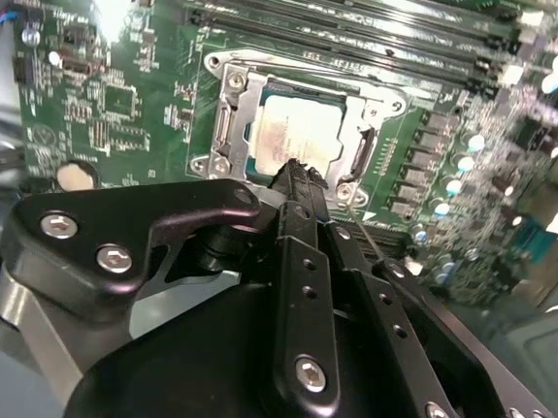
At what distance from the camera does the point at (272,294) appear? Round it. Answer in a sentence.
The depth is 8 cm.
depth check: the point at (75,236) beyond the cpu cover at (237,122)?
no
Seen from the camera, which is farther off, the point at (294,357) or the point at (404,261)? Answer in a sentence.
It would be the point at (404,261).
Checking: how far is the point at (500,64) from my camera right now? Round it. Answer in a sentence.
The camera is 17 cm from the point at (500,64).
